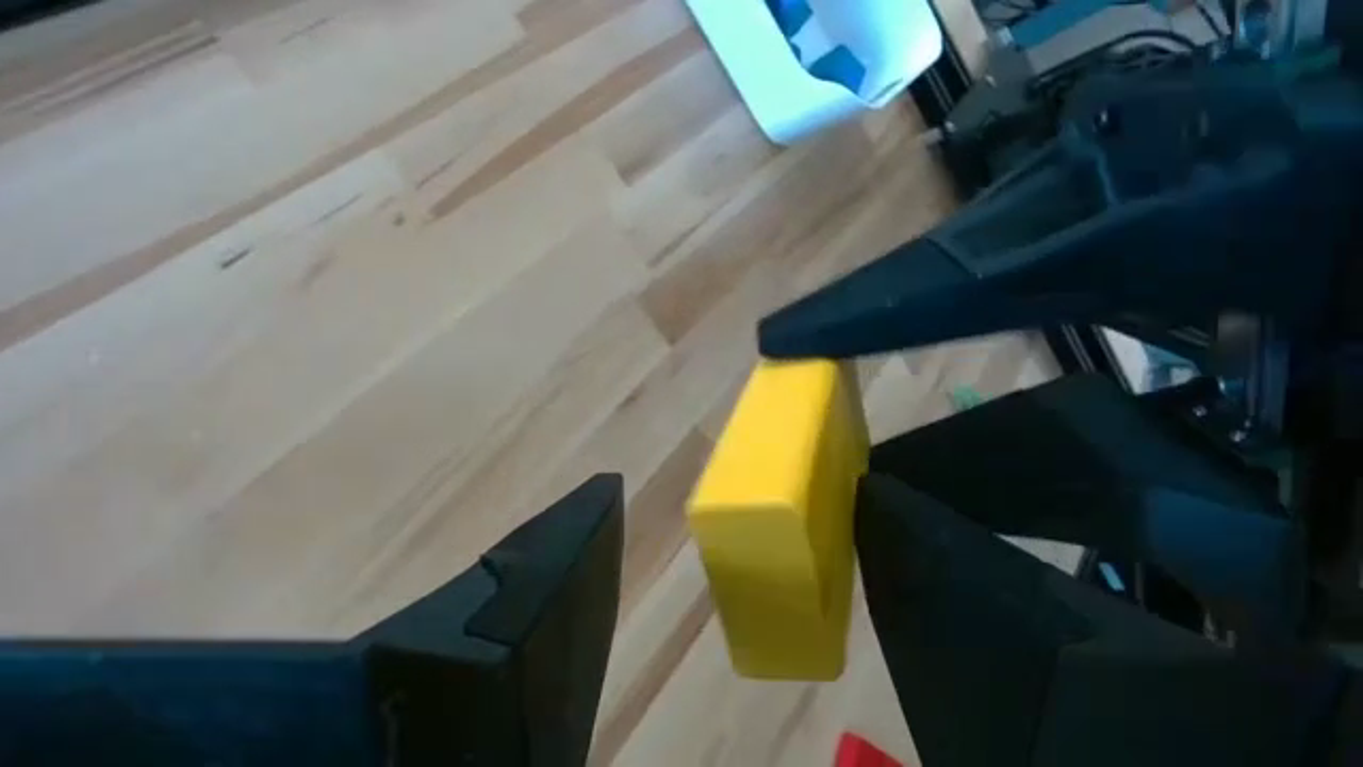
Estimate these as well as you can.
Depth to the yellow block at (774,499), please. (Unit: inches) 3.3in.
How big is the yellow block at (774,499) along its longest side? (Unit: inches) 2.0in.
